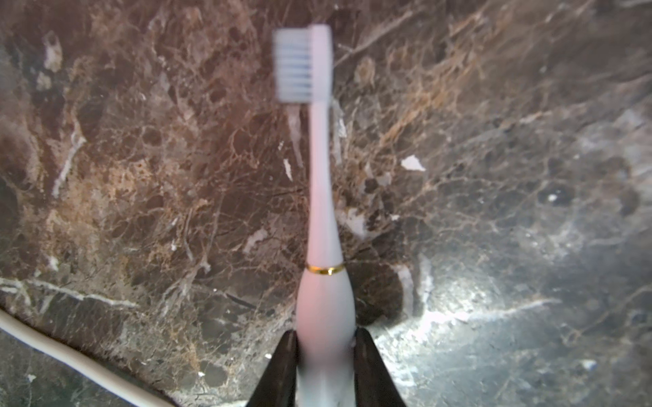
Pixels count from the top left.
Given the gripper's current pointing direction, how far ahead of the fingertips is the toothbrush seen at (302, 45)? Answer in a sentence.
The axial distance from the jaws to the toothbrush seen at (302, 45) is 39 mm.
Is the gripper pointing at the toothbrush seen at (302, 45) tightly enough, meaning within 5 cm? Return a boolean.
False
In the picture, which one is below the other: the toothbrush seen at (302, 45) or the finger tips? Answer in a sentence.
In the picture, the finger tips are below the toothbrush seen at (302, 45).
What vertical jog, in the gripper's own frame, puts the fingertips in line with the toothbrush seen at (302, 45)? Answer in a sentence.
The up/down offset of the toothbrush seen at (302, 45) from the tool axis, in the gripper's own frame, is 101 mm up.
